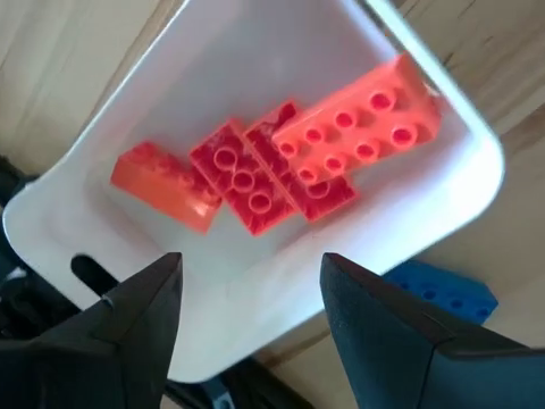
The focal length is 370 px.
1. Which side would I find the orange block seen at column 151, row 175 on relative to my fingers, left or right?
left
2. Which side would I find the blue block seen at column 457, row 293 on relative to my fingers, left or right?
right
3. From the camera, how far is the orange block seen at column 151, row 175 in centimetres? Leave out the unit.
20.9
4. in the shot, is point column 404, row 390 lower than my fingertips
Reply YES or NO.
YES
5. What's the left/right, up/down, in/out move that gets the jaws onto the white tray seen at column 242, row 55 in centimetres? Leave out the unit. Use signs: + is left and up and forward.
+0.1, +6.6, +12.2
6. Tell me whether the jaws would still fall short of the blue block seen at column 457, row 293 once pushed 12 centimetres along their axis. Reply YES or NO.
NO
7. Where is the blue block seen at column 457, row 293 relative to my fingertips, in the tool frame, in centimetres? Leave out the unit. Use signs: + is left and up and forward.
-12.7, -6.6, +9.0
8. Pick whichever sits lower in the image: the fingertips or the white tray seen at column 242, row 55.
the fingertips
